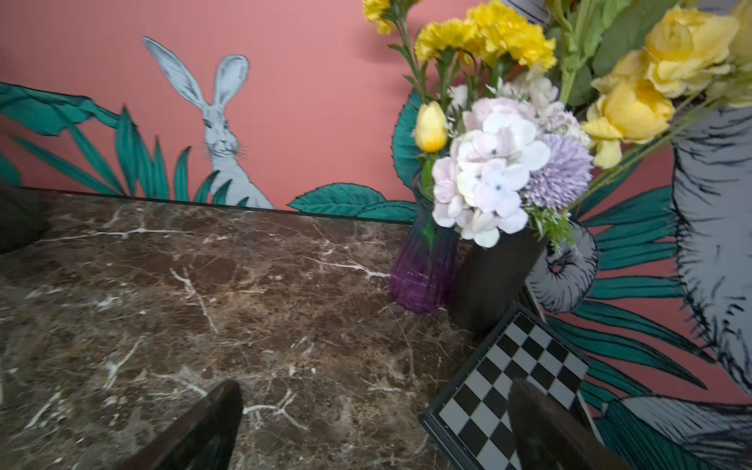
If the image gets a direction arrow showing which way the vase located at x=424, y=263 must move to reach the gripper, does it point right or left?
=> left
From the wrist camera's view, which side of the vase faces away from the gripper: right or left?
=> right
